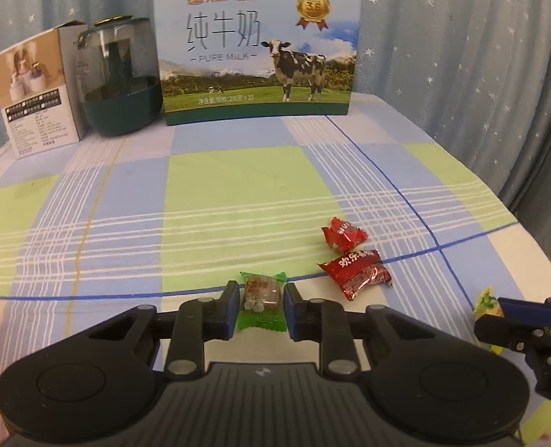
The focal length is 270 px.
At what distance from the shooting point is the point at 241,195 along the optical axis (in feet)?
0.79

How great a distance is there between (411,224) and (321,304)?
6.48 inches

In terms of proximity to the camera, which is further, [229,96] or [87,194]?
[229,96]

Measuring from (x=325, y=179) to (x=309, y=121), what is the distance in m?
0.14

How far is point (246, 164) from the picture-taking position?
0.905 ft

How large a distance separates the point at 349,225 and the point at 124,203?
19.4 centimetres

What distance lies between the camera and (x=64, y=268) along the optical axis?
0.17 meters

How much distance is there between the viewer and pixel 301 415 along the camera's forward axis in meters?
0.04

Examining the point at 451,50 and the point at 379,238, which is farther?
the point at 451,50

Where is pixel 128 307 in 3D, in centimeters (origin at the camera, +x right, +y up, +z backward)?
(-9.5, -5.5, -15.5)

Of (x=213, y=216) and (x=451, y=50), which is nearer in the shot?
(x=213, y=216)

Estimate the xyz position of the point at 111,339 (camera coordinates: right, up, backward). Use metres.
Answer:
(-0.054, -0.039, -0.073)

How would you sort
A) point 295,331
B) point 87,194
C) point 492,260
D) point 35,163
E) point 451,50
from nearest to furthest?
point 295,331 < point 492,260 < point 87,194 < point 35,163 < point 451,50

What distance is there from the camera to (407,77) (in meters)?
0.56

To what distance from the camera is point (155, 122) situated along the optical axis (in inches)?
13.73

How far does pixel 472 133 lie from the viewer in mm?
746

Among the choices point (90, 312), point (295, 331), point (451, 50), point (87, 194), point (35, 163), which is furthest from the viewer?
point (451, 50)

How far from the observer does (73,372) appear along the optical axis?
0.05 metres

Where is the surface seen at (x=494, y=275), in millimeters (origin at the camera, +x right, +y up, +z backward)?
(199, -47, -186)

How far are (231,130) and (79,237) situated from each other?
224 mm

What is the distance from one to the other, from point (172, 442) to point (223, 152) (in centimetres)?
28.4

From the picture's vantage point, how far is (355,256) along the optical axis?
0.594 ft

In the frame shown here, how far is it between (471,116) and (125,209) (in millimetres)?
1012
